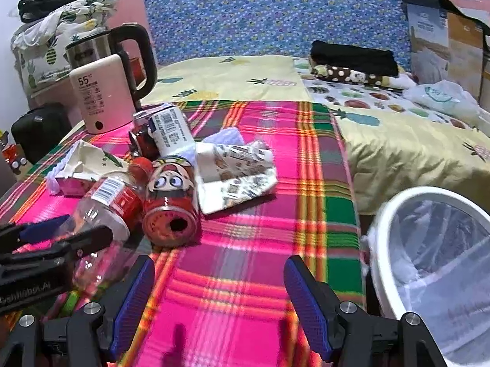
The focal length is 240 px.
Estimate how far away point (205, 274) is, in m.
0.193
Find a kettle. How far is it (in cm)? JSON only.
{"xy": [102, 76], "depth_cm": 39.7}
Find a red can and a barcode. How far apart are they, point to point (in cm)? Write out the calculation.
Red can: at (171, 204), depth ≈ 19.4 cm
Barcode: at (110, 187), depth ≈ 20.6 cm
Offset across the image ≈ 6.3 cm
Depth offset = 20.6 - 19.4 = 1.2 cm
Straight-line distance = sqrt(offset across the image^2 + depth offset^2) = sqrt(6.3^2 + 1.2^2) = 6.4 cm
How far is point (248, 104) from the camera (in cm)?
44.6
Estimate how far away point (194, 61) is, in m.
1.263
